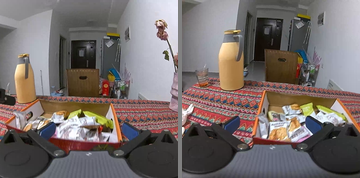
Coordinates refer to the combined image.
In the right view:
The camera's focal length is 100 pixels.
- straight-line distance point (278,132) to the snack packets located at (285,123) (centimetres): 3.3
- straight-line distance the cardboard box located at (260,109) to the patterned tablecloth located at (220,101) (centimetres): 23.4
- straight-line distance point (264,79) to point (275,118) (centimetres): 249.1
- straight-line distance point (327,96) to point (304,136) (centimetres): 39.8
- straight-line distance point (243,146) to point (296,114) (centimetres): 33.6
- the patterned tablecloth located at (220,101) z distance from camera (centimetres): 41.9
